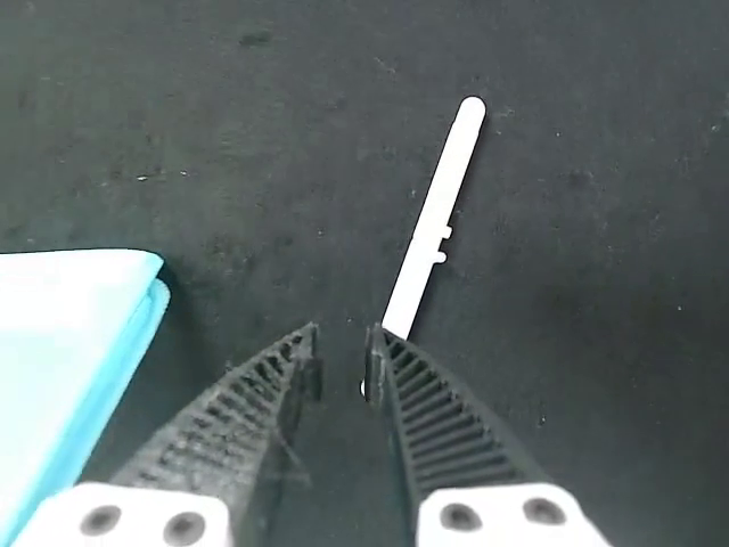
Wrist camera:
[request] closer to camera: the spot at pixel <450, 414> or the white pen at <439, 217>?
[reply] spot at pixel <450, 414>
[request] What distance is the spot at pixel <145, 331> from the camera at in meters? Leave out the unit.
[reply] 0.205
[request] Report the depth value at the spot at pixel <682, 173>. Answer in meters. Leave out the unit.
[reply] 0.227
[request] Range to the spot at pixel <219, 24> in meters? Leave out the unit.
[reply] 0.262
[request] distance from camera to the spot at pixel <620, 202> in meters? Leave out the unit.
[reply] 0.227
